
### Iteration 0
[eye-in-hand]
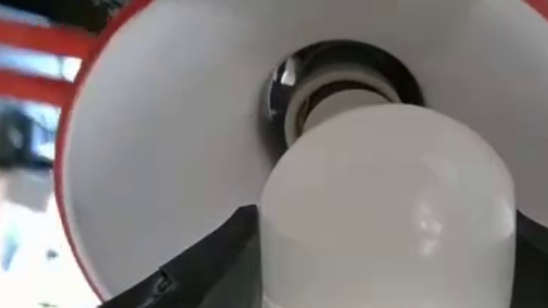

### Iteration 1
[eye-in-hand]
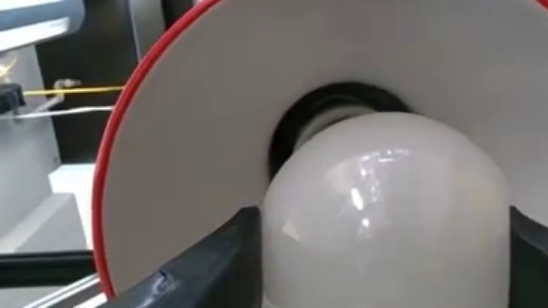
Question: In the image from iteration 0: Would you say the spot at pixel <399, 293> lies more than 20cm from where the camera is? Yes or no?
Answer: no


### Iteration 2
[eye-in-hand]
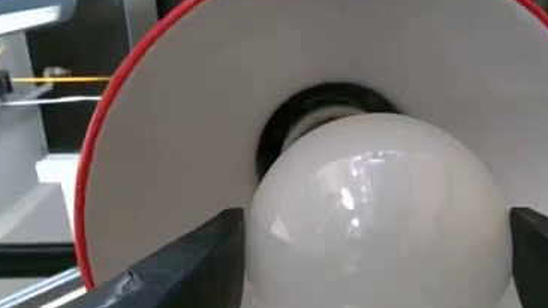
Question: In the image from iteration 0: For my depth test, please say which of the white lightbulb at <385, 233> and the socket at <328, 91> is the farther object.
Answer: the socket

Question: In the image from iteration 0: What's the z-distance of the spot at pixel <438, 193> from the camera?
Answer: 8.9cm


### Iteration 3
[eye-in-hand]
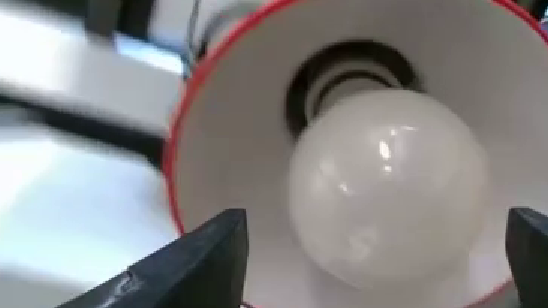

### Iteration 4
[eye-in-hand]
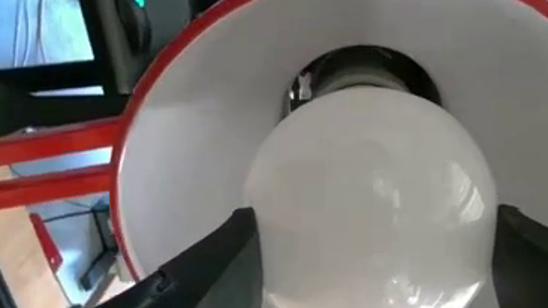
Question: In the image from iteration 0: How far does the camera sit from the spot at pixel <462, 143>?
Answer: 9.3cm

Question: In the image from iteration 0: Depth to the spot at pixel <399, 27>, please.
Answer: 12.4cm

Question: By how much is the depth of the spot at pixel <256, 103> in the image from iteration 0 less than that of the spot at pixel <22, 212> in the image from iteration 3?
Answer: 277.8cm

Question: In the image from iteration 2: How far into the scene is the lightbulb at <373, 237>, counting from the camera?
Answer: 9.4cm

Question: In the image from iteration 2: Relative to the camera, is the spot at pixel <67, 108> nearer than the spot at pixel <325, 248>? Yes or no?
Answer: no

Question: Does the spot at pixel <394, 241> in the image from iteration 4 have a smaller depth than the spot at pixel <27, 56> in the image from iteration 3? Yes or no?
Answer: yes

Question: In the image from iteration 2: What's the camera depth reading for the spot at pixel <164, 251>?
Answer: 8.4cm

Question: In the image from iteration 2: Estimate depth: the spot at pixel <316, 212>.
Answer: 9.9cm

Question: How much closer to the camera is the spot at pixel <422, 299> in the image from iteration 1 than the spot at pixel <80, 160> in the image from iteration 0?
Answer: 4.0cm

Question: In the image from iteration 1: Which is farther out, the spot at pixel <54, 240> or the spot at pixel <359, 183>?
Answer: the spot at pixel <54, 240>

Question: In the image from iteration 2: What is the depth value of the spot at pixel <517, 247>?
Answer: 9.5cm

